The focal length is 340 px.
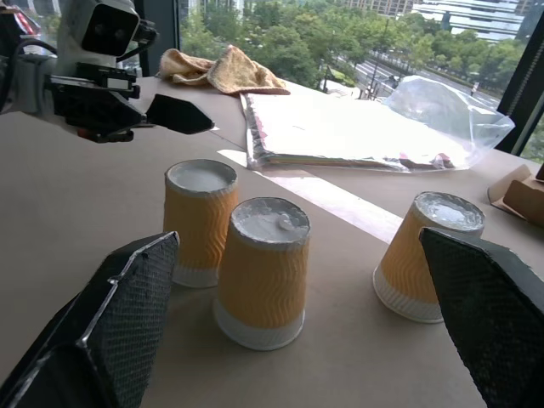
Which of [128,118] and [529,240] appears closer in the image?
[128,118]

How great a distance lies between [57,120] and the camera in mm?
301

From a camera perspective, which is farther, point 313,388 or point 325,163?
point 325,163

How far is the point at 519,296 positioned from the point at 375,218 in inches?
12.28

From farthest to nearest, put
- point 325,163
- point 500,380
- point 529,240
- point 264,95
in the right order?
point 264,95, point 325,163, point 529,240, point 500,380

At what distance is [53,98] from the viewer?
239mm

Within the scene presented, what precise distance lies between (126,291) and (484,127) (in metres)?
0.55

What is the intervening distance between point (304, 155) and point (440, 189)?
18.6 cm

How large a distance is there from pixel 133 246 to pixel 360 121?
0.56 meters

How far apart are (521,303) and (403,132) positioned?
0.54 metres

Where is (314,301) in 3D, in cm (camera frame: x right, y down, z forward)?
(3.6, 7.6, 26.2)

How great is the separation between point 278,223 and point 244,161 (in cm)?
24.7

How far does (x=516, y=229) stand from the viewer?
375 millimetres

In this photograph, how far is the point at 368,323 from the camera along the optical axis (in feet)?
0.82

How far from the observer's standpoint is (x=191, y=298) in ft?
0.83

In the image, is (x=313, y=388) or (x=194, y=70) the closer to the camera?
(x=313, y=388)

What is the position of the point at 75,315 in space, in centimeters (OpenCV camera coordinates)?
(-3.5, 2.0, 6.0)

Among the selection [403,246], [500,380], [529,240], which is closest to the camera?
[500,380]

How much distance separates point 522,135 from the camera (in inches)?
26.58

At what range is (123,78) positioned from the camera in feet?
0.90

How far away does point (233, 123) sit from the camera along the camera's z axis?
0.56 metres

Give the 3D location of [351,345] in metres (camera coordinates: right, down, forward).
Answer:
(0.058, 0.098, 0.231)

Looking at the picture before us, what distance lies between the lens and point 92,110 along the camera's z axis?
23.7cm
